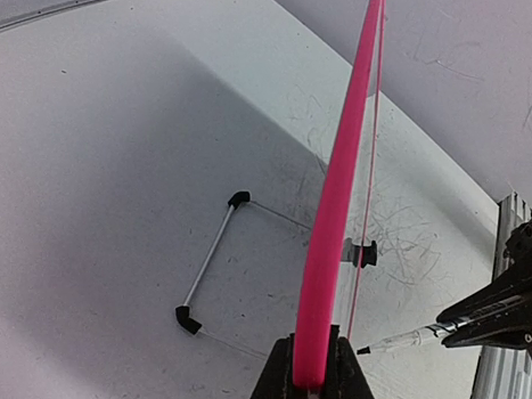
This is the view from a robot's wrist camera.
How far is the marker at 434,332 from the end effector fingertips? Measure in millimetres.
124 millimetres
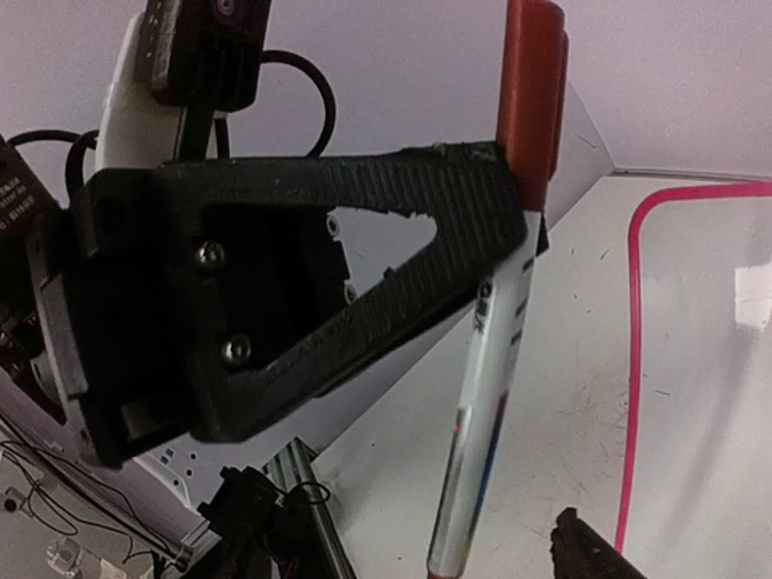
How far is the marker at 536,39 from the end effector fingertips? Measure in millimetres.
106 millimetres
